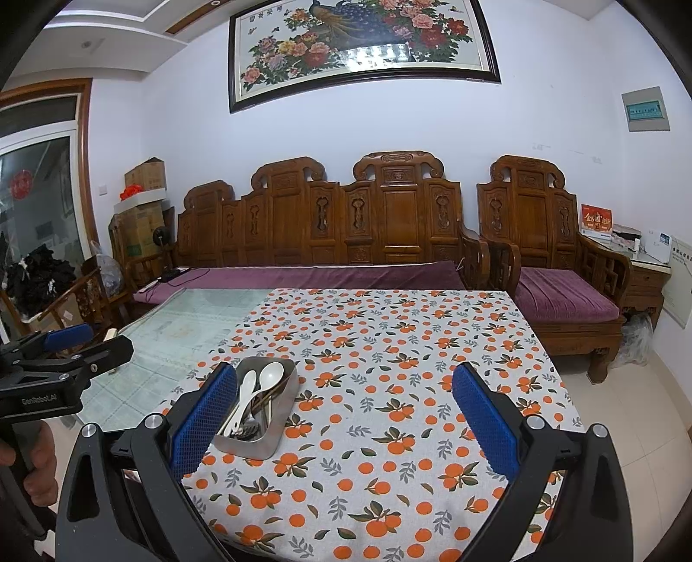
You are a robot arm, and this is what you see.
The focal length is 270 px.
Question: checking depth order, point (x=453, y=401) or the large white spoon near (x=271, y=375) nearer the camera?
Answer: Measured from the camera, the closer of point (x=453, y=401) and the large white spoon near (x=271, y=375) is point (x=453, y=401).

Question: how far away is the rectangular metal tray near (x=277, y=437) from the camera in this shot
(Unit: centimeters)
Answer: The rectangular metal tray near (x=277, y=437) has a depth from the camera of 37.5 centimeters.

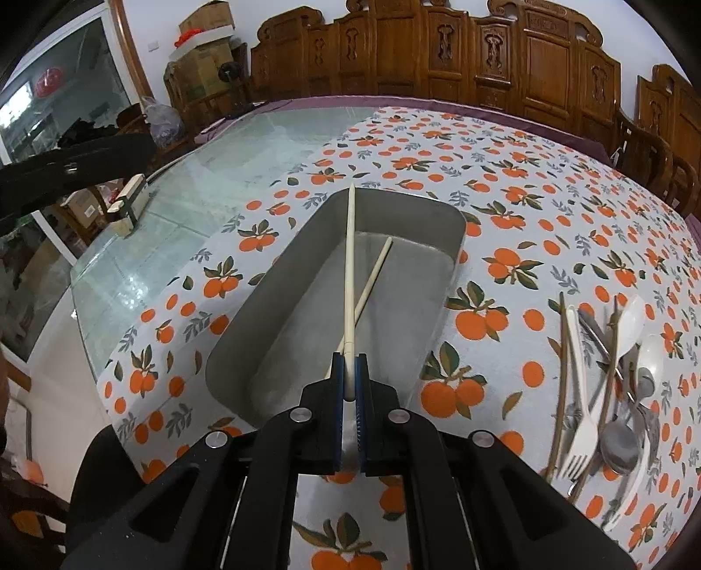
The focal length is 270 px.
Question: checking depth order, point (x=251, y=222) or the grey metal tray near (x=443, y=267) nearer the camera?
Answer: Measured from the camera, the closer of point (x=251, y=222) and the grey metal tray near (x=443, y=267) is the grey metal tray near (x=443, y=267).

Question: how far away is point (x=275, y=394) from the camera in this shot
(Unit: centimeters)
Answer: Point (x=275, y=394) has a depth from the camera of 18.7 centimeters.

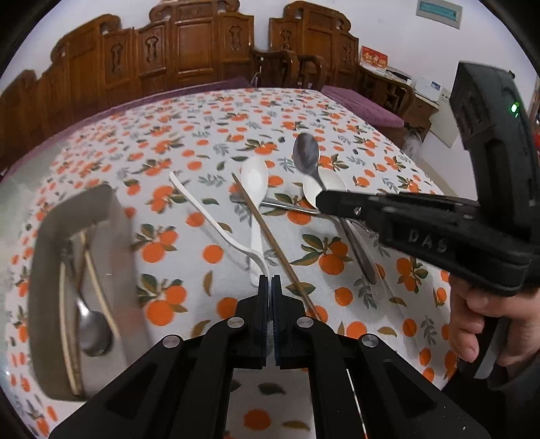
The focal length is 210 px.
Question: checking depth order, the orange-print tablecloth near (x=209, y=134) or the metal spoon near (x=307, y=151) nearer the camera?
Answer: Measured from the camera, the closer of the orange-print tablecloth near (x=209, y=134) and the metal spoon near (x=307, y=151) is the metal spoon.

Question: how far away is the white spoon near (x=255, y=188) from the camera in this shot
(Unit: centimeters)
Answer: The white spoon near (x=255, y=188) has a depth from the camera of 23.3 centimeters.

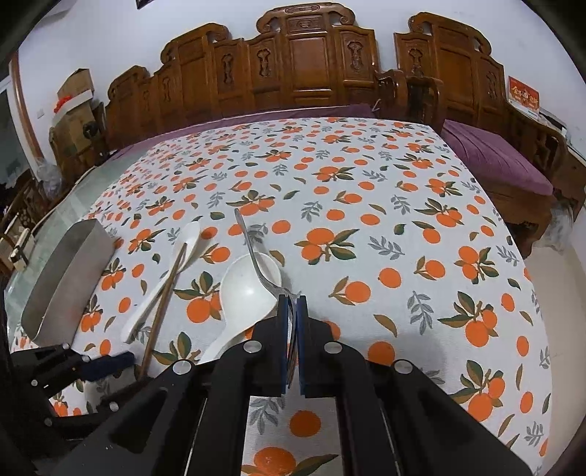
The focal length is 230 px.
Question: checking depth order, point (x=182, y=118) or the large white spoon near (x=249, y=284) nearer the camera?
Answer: Measured from the camera, the closer of point (x=182, y=118) and the large white spoon near (x=249, y=284) is the large white spoon near (x=249, y=284).

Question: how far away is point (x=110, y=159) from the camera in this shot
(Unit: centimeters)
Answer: Point (x=110, y=159) has a depth from the camera of 120.8 centimeters.

